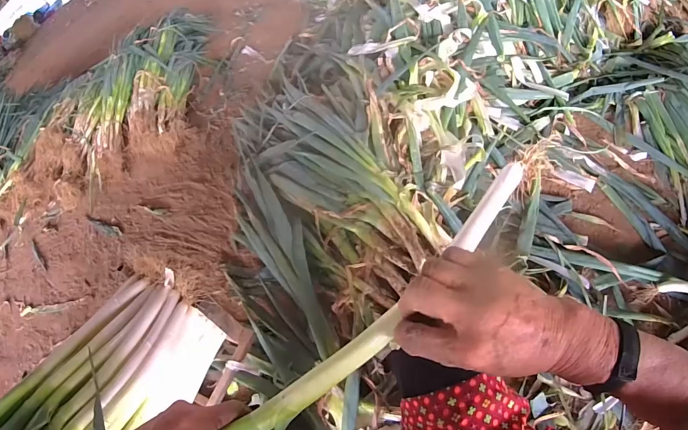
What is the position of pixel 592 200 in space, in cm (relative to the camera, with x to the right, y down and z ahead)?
(73.8, -3.7, 97.3)

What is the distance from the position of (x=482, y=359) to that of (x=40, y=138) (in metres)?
2.550

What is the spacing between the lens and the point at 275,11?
2.154 meters

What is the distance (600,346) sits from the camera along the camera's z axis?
0.801ft

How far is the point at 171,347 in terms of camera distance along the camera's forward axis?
641 millimetres

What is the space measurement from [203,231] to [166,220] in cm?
20.2

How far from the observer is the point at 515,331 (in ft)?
0.794

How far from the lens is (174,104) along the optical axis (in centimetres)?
165.1

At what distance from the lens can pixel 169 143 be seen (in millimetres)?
1519

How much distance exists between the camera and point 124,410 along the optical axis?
0.529 m

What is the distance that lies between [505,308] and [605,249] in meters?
0.991

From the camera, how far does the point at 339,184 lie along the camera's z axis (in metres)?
1.045

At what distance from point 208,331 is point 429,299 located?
2.083ft

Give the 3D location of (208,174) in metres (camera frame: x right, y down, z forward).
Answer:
(-0.532, -0.160, 1.453)

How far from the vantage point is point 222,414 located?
27.5 cm

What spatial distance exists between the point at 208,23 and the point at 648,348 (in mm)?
2632

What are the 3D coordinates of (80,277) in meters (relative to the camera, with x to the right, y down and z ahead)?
(-1.138, 0.284, 1.378)

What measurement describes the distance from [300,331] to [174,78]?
146.6 centimetres
